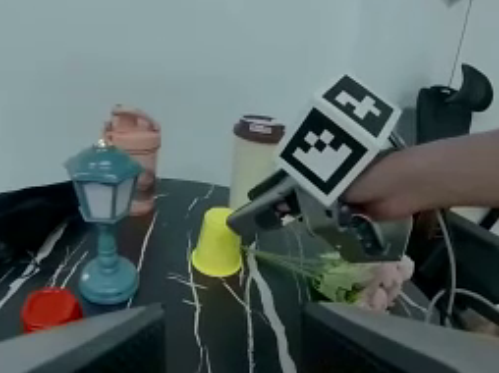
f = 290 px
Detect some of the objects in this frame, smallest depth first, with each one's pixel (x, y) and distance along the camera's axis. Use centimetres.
1. red cup: [50, 307]; 21.5 cm
2. teal lantern: [103, 177]; 26.8 cm
3. pink flower: [382, 289]; 31.7 cm
4. yellow cup: [219, 248]; 39.1 cm
5. white cup with brown lid: [256, 138]; 45.7 cm
6. pink shaker bottle: [128, 128]; 46.6 cm

